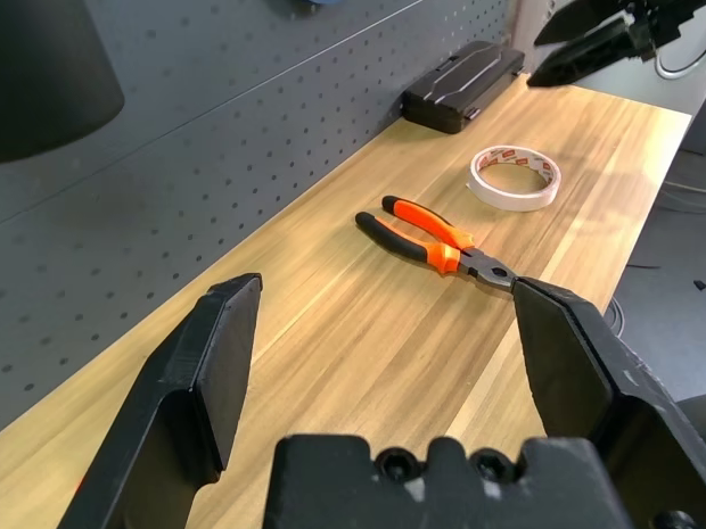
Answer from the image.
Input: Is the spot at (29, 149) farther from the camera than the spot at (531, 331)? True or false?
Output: true
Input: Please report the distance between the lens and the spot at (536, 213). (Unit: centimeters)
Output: ~42.0 centimeters
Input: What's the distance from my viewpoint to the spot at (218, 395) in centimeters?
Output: ~9.3 centimeters
